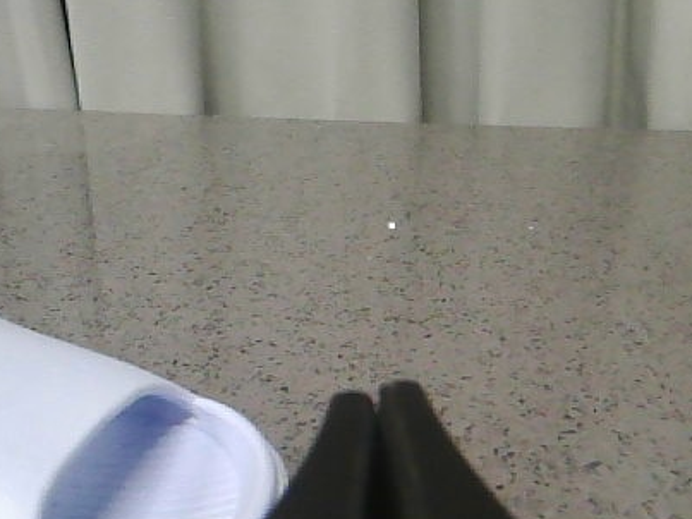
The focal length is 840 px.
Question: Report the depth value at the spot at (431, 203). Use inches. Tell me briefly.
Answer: Looks like 18.5 inches.

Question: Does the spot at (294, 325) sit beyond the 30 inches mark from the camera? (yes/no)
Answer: no

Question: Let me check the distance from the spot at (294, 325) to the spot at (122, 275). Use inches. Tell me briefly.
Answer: It comes to 3.7 inches.

